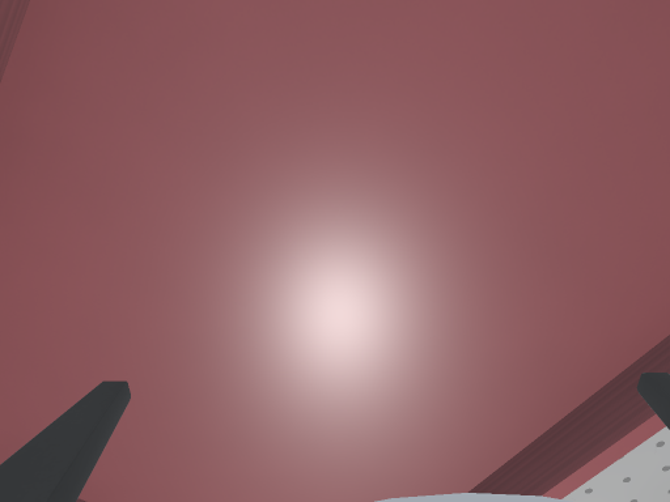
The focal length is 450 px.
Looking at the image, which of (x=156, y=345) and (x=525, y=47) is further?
(x=156, y=345)

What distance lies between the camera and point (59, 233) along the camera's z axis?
124 mm

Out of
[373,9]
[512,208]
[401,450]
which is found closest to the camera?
[373,9]

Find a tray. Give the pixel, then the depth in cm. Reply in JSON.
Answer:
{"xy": [336, 241], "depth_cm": 12.6}

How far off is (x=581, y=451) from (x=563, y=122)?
104 mm

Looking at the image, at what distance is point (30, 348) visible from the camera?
14.2 cm

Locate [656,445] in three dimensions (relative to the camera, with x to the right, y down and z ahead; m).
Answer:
(0.119, 0.072, 0.167)

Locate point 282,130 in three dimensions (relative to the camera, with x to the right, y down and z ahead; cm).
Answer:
(-1.3, -3.0, 11.2)

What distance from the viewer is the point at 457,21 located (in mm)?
101

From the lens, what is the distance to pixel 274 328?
0.456 ft

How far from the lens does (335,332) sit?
14.0 cm

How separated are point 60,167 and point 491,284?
122 millimetres

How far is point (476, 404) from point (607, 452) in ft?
0.131

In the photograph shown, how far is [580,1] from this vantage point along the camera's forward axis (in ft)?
0.327

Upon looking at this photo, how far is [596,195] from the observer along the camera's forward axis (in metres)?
0.120

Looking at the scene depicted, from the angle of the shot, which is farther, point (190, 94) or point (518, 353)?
point (518, 353)

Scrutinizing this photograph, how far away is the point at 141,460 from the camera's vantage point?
165 mm

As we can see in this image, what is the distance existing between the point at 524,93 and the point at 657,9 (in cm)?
3.2
